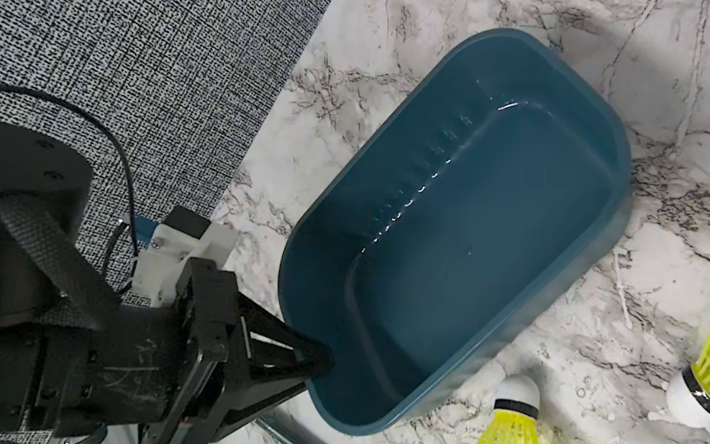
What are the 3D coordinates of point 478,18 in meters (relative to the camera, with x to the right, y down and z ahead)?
(0.109, -0.164, 0.412)

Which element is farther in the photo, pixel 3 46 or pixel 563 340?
pixel 3 46

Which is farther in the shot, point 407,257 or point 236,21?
point 236,21

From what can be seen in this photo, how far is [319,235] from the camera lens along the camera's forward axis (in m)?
0.387

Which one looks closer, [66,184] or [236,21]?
[66,184]

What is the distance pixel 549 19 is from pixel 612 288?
0.207m

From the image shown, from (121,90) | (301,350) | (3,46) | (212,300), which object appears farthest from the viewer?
(121,90)

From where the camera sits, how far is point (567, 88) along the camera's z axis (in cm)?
27.5

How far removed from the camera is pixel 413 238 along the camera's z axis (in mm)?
380

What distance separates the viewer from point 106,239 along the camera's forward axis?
0.630m

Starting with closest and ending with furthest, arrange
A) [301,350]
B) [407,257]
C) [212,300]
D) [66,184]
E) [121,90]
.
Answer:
[66,184] < [212,300] < [301,350] < [407,257] < [121,90]

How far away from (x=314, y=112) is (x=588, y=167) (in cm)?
30.8

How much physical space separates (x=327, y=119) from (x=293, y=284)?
0.640 ft

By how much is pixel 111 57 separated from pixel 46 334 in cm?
39.0

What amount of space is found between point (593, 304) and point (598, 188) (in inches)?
2.77

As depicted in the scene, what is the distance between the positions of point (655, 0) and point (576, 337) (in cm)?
22.5

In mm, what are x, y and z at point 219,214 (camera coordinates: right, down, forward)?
(-143, -7, 590)

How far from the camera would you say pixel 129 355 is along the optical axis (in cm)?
25.7

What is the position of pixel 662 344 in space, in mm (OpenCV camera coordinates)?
(173, 65, 241)

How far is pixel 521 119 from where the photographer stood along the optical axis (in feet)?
1.128

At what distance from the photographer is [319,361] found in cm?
31.8

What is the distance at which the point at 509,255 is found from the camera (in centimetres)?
31.9

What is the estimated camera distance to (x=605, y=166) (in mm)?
285
